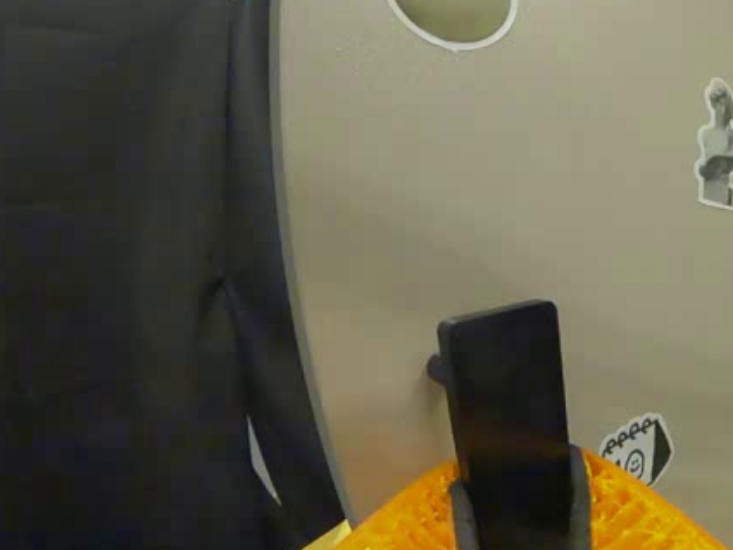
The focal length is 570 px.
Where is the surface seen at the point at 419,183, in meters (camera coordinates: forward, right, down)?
(0.149, 0.014, -0.028)

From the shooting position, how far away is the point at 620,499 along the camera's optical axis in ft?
0.36

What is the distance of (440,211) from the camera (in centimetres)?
15.2

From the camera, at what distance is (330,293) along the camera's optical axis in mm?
141

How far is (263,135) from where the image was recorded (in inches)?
34.67

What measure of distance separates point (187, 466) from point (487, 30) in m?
0.97

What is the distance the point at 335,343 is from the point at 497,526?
0.223ft

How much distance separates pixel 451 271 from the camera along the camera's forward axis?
0.505 ft

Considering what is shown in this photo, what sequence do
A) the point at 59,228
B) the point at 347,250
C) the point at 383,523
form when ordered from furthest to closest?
the point at 59,228, the point at 347,250, the point at 383,523

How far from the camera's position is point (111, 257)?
885 mm

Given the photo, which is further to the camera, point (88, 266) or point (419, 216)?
point (88, 266)

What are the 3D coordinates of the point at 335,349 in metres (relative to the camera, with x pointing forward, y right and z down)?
(0.142, -0.009, 0.021)

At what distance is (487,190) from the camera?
0.515 feet

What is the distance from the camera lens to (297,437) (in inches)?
35.00

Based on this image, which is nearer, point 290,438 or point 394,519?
point 394,519

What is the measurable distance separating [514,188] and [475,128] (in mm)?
24

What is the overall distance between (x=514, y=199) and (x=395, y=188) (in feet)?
0.13

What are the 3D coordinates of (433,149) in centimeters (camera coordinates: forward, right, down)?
(15.0, 1.8, -4.0)

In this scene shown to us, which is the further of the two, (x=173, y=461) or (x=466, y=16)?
(x=173, y=461)

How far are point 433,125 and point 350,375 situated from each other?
81mm

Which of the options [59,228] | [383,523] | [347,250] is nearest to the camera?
[383,523]

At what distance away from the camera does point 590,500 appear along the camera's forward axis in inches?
4.45

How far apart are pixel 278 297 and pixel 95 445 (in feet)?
1.53
